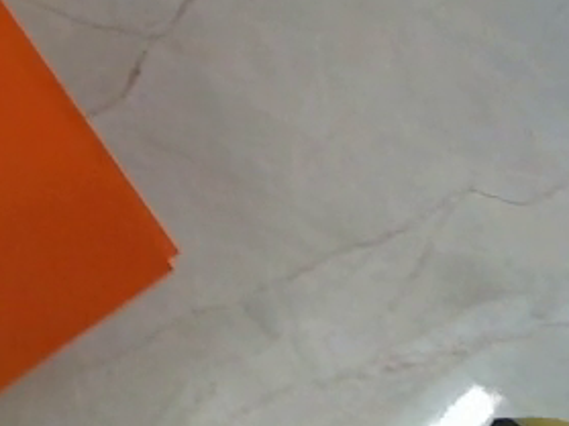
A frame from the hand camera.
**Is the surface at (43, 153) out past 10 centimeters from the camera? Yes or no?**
Yes.

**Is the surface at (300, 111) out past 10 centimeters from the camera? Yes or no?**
Yes.

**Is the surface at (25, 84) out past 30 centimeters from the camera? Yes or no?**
No.

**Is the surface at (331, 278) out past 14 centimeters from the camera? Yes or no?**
Yes.

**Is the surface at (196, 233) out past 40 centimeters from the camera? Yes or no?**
No.

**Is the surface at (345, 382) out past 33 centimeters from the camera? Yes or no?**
No.

